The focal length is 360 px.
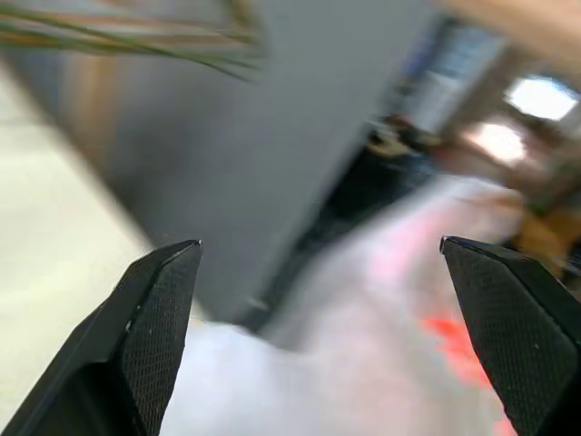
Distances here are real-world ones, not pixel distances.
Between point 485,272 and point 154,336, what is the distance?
76 mm

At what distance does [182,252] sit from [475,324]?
0.249 ft

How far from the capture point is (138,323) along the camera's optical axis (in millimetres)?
64

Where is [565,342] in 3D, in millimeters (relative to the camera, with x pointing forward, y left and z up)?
(61, -48, -21)

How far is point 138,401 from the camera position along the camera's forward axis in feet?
0.211

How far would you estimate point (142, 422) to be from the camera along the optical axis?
66mm

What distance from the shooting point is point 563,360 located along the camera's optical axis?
61 mm

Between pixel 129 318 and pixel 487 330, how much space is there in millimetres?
78

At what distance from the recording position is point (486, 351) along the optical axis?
8.4 cm

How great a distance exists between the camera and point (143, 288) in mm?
70

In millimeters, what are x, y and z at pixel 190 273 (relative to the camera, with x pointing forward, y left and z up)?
(98, 26, -15)

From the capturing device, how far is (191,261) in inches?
3.80

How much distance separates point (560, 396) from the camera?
0.062m

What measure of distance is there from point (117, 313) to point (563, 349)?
0.078m

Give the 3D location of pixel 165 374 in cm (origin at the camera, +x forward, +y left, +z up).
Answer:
(7.7, 2.6, -3.4)

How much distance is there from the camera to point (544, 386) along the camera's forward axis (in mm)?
65

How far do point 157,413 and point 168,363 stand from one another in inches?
0.40
